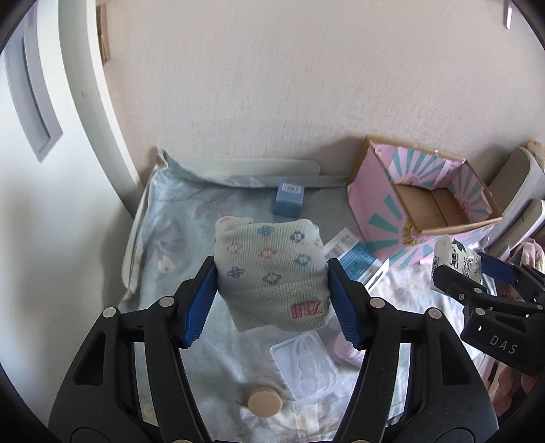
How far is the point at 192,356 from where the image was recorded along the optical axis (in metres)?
0.196

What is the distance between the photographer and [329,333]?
212 mm

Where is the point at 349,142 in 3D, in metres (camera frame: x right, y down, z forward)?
(0.129, -0.134, 0.322)

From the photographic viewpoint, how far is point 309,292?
0.106 m

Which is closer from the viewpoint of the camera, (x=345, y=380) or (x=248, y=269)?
(x=248, y=269)

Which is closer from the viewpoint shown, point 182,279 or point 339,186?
point 182,279

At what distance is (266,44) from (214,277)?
0.279 m

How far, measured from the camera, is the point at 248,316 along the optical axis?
0.111 m

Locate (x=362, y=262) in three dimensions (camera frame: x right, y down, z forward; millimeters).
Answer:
(119, 55, 259)

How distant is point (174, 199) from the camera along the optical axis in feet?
1.070

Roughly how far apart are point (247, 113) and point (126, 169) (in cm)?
22.7

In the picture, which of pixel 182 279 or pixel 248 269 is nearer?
pixel 248 269

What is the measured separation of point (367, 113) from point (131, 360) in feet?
1.224

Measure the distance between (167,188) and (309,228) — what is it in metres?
0.304

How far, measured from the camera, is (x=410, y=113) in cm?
25.4

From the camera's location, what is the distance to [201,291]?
88mm

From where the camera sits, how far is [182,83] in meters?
0.229

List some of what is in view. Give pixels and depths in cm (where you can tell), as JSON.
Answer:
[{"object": "clear plastic tray", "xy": [307, 368]}, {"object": "round beige cap", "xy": [265, 403]}, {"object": "floral bedsheet", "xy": [177, 222], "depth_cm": 30.4}, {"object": "red woven label", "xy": [306, 310], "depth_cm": 10.5}]
